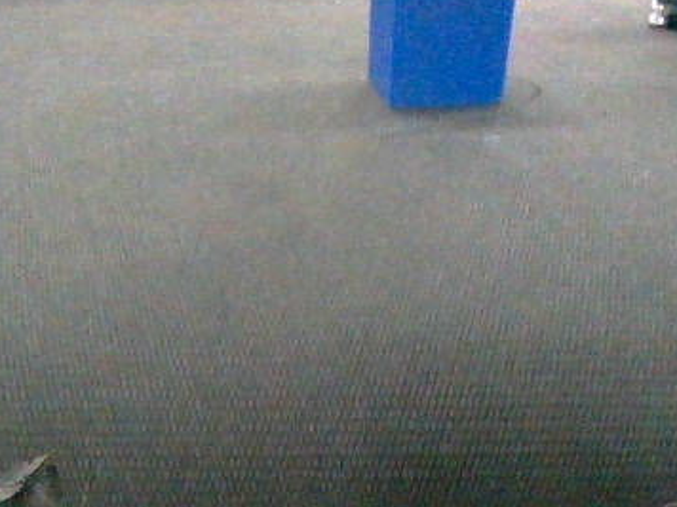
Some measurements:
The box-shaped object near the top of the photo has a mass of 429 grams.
Roughly how far is the dark mat at (156, 259) from the spot at (92, 135) in the actual scene?

~10.3 centimetres

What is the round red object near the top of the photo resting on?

It's blue and box-shaped, on a grey textured surface.

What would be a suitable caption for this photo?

A blue block-like object stands on a grey, textured surface in a grainy close-up view.

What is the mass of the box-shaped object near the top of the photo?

Its mass is 429 grams.

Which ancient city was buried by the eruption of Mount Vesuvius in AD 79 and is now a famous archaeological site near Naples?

The city was Pompeii.

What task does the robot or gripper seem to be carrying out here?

It may be approaching an object standing on the surface ahead, though the exact task isn't clear.

